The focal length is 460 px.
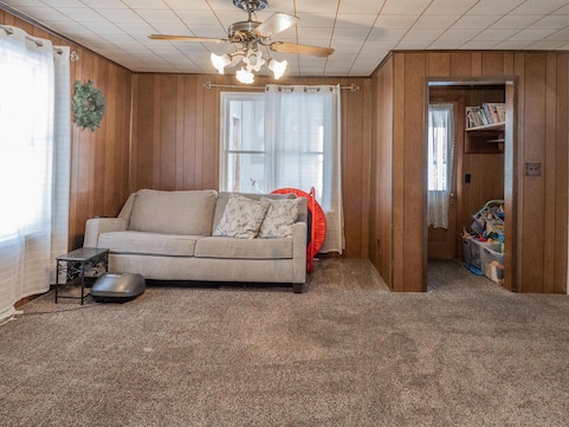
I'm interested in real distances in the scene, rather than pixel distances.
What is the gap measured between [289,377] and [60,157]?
10.1 ft

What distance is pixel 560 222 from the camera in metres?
4.34

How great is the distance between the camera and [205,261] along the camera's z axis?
4.47m

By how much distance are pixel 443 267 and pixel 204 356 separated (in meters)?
3.70

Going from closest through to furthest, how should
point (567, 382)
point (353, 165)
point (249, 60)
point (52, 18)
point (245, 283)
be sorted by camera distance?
1. point (567, 382)
2. point (249, 60)
3. point (52, 18)
4. point (245, 283)
5. point (353, 165)

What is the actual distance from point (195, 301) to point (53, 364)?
4.96 feet

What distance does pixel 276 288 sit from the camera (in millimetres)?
4593

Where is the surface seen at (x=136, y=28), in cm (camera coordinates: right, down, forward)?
(-129, -161, 411)

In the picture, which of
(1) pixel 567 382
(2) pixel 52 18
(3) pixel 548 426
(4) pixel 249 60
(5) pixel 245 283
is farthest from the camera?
(5) pixel 245 283

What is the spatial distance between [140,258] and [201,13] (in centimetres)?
232

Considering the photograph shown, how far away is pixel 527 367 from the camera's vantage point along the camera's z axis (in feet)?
8.51

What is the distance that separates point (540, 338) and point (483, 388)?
1.05 metres

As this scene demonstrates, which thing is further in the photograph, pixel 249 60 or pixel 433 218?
pixel 433 218

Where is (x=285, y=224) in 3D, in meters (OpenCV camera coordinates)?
(0.02, 0.11, 4.68)

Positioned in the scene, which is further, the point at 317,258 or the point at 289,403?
the point at 317,258

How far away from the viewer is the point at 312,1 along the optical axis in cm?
328

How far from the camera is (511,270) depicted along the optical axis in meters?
4.44

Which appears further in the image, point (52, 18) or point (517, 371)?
point (52, 18)

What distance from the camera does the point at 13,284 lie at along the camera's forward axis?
3700 mm

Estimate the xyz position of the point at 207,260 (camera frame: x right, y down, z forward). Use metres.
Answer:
(-0.75, 0.46, 4.48)

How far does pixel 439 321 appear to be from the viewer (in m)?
3.49

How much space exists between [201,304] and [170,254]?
2.49 ft

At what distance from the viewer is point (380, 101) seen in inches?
206
